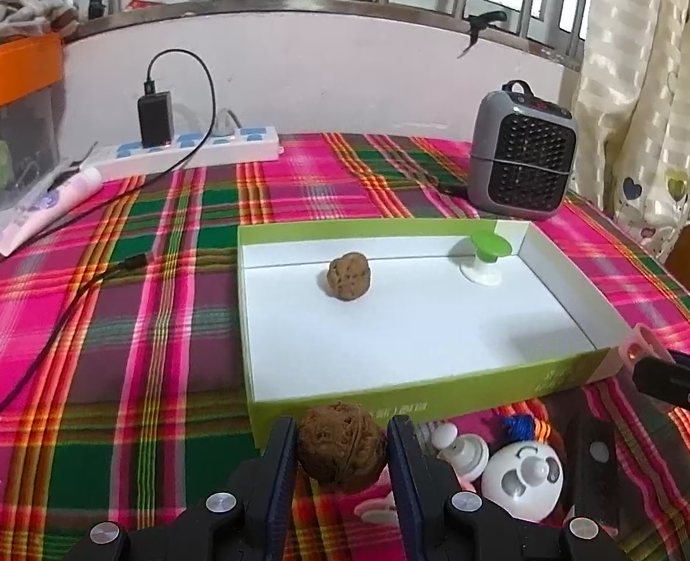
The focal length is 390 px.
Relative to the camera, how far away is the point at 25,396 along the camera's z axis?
0.540 feet

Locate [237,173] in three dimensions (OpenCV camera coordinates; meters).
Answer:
(-0.118, -0.121, 0.414)

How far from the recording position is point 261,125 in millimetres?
580

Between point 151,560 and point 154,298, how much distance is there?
21.2 centimetres

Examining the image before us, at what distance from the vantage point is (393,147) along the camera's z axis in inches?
21.25

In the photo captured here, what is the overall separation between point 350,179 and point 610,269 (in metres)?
0.295

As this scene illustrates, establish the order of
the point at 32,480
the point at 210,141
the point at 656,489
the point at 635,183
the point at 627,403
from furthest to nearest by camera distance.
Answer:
the point at 635,183 > the point at 210,141 > the point at 627,403 > the point at 656,489 > the point at 32,480

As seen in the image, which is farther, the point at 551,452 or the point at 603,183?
the point at 603,183

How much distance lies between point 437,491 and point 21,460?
7.99 inches

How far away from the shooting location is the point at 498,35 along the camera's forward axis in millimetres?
562

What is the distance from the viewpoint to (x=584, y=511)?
0.413 feet

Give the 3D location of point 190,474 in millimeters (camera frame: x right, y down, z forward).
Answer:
(-70, 85, 151)

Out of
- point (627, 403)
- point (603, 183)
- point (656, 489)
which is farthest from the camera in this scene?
point (603, 183)

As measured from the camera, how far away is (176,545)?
5.6cm

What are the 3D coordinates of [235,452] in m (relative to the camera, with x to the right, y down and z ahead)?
(-0.051, 0.078, 0.162)

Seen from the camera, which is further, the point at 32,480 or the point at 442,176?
the point at 442,176

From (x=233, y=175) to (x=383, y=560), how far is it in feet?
1.276

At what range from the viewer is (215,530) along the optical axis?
0.062m

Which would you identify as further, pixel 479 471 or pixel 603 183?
pixel 603 183

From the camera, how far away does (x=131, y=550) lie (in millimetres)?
57

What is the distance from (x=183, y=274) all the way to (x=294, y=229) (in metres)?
0.085

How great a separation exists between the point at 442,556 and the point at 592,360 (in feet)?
0.587

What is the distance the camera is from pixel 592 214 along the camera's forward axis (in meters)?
0.458
